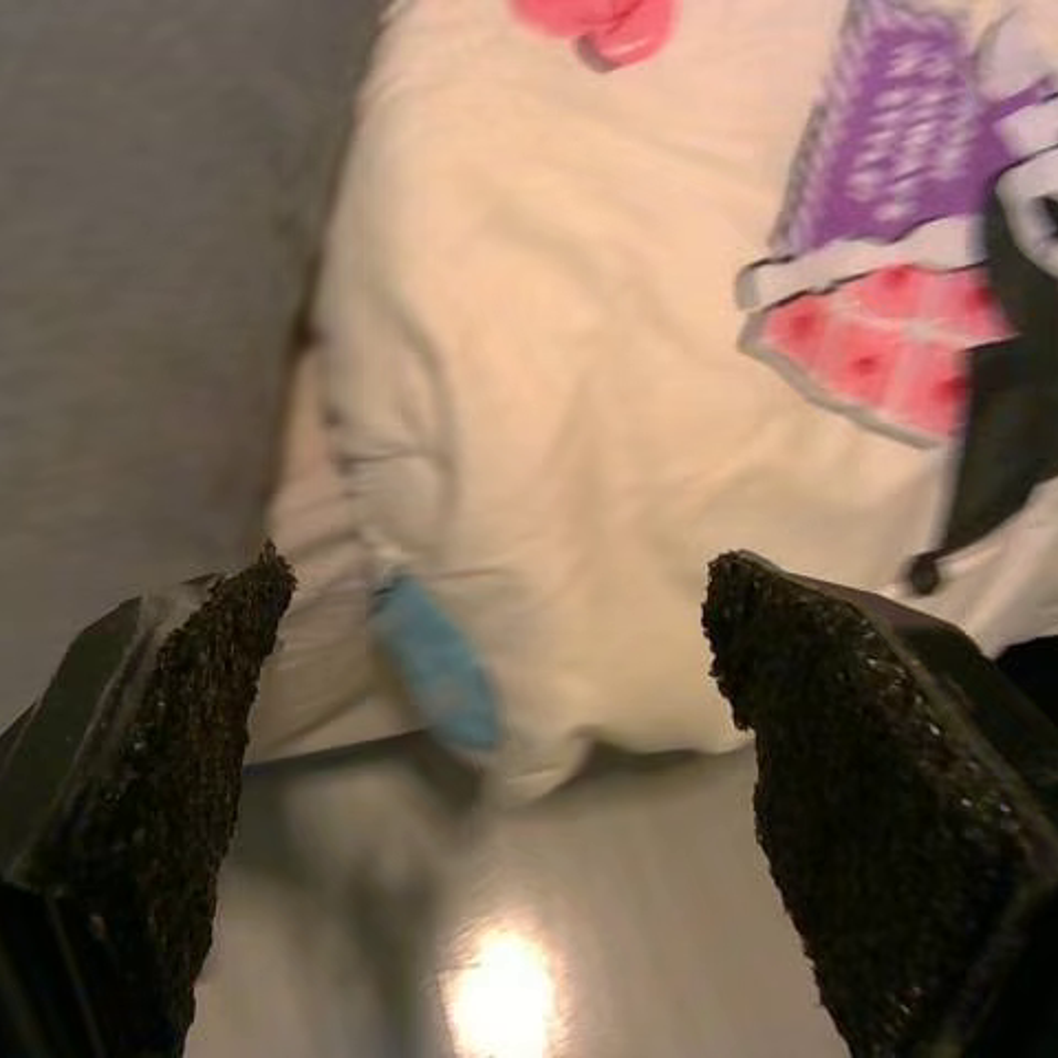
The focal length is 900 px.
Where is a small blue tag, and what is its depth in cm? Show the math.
Position in the image: (433, 664)
Edges: (386, 577), (489, 757)
Apparent span = √((489 − 386)² + (757 − 577)²) = 207 px
Physical span ≈ 7.5 cm
Depth = focal length × physical span / apparent span = 900 × 7.5 / 207 = 32.6 cm
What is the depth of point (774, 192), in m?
0.333
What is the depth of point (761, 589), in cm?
9.9
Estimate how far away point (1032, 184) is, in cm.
33.1
